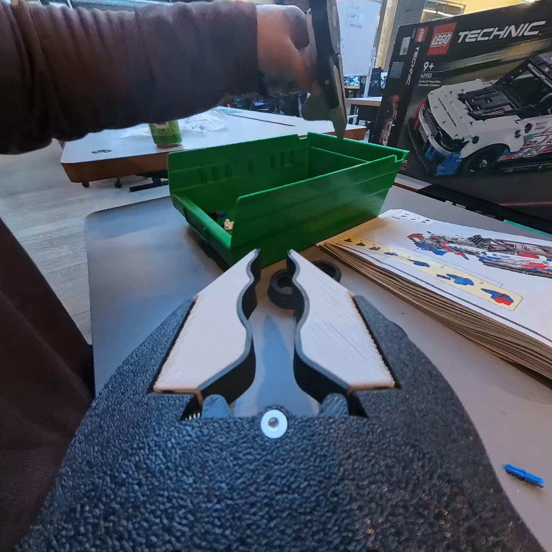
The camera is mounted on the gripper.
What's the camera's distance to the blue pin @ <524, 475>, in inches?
The camera is 5.3 in from the blue pin @ <524, 475>.

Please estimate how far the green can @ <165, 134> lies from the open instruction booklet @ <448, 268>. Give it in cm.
About 53.9 cm apart.

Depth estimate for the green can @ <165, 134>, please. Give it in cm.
Maybe 46.8 cm.

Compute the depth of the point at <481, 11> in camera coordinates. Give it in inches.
14.6 in or so.

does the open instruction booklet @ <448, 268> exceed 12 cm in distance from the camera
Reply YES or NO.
YES

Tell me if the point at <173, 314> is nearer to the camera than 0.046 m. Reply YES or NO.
NO

